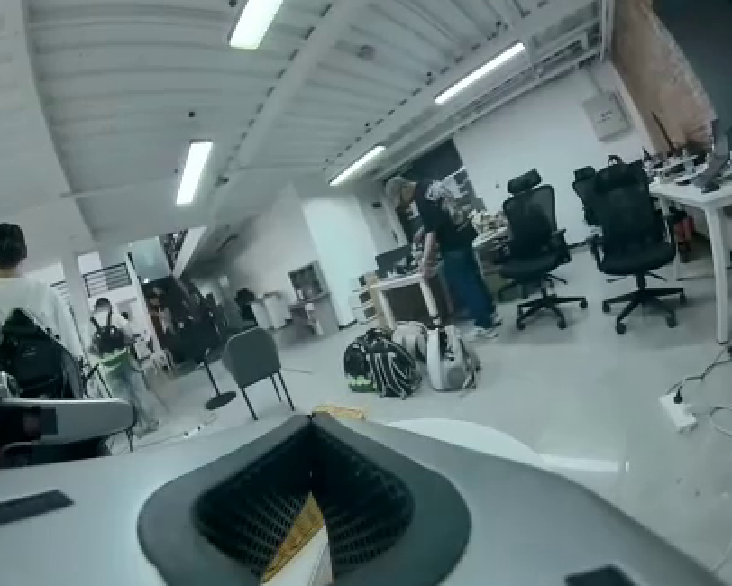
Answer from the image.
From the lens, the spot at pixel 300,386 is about 2.62 m away.
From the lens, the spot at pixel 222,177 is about 2.74 m away.
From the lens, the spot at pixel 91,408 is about 0.13 m away.
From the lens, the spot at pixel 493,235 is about 3.54 m away.
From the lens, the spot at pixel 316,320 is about 4.35 m away.
